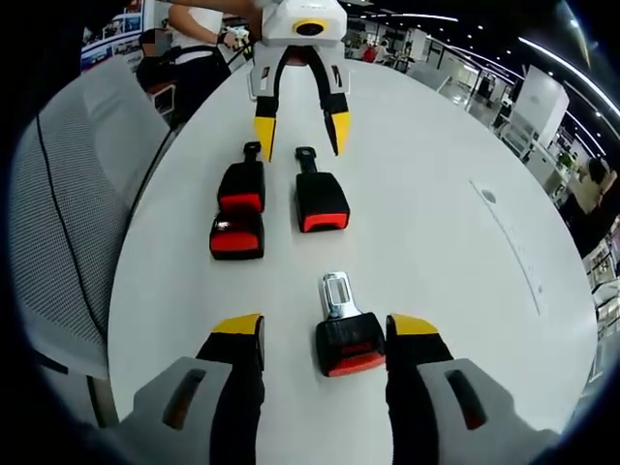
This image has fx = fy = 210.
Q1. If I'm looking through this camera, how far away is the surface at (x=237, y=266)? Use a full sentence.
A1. From where the picture was taken, the surface at (x=237, y=266) is about 18.5 cm away.

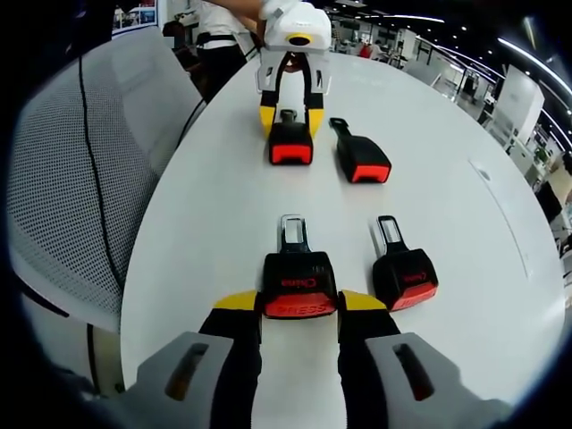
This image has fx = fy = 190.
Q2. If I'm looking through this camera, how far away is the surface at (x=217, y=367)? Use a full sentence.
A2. From where the picture was taken, the surface at (x=217, y=367) is about 4.4 cm away.

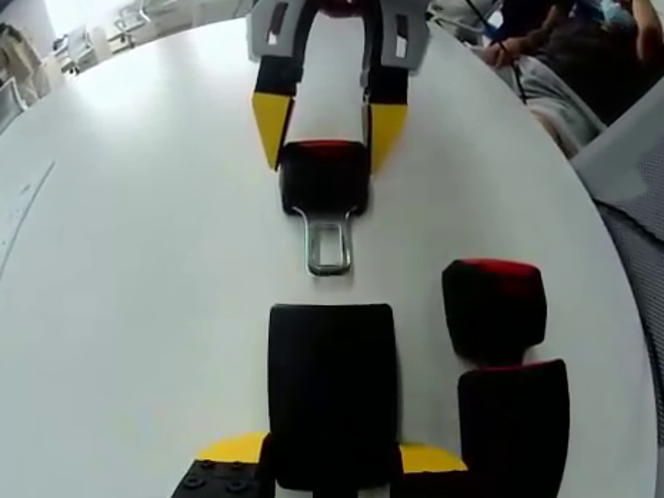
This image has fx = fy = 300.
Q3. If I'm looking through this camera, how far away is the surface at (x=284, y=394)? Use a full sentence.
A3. From where the picture was taken, the surface at (x=284, y=394) is about 9.2 cm away.

